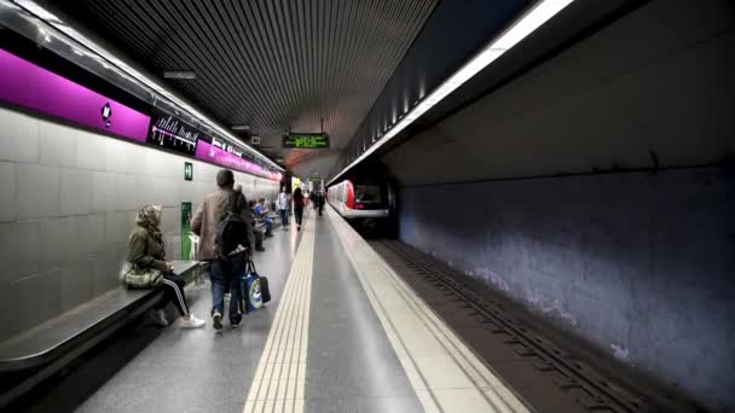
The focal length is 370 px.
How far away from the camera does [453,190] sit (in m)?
9.95

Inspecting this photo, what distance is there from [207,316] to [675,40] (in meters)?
4.91

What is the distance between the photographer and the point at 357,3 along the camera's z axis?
394 cm

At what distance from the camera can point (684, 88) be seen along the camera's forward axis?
9.97 feet

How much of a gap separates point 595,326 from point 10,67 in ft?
20.7

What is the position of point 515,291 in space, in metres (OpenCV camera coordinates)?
(2.71, 1.56, 6.84)

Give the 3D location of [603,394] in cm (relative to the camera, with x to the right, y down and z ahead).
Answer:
(226, 180, 358)

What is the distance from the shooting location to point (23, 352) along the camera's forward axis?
2451mm

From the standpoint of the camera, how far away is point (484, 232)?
816 centimetres

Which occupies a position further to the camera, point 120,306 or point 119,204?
point 119,204

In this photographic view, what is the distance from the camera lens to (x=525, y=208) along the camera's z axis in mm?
6520

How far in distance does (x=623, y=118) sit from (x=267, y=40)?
167 inches

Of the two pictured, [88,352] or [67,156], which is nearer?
[88,352]

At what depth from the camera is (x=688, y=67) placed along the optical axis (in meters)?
2.88

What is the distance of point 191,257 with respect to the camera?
228 inches

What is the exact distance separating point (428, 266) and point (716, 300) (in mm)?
7530

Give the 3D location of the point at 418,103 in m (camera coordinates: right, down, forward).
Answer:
(0.74, -1.49, 5.39)

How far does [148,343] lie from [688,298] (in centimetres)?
493

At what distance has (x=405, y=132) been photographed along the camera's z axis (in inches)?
355

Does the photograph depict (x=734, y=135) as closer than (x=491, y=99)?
Yes

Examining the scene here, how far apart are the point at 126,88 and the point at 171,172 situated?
6.83 ft

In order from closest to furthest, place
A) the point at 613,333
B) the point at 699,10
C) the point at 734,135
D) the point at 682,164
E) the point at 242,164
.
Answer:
the point at 699,10 < the point at 734,135 < the point at 682,164 < the point at 613,333 < the point at 242,164

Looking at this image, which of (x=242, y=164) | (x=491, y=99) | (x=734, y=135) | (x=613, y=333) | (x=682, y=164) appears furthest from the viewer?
(x=242, y=164)
